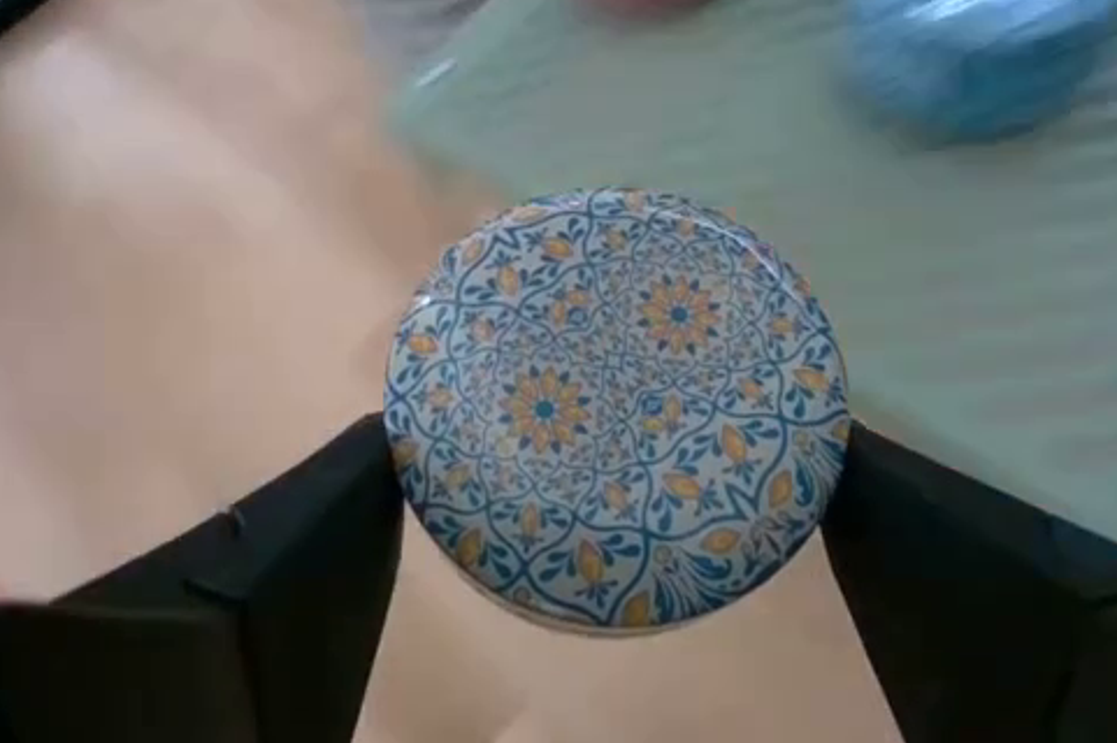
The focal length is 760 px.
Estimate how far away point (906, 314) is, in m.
0.180
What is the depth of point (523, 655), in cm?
28.9
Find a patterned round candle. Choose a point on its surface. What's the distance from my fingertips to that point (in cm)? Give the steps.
Where the fingertips would meet: pixel (619, 450), depth ≈ 10.9 cm
Patterned round candle: pixel (621, 412), depth ≈ 10.0 cm
Forward = object depth - fingertip depth = 10.0 - 10.9 = -0.9 cm
Right of the fingertips ≈ -0.1 cm
Down from the fingertips ≈ -0.7 cm
Total distance = √(forward² + right² + down²) = √((-0.9)² + (-0.1)² + (-0.7)²) = 1.1 cm
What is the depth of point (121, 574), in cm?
6.4
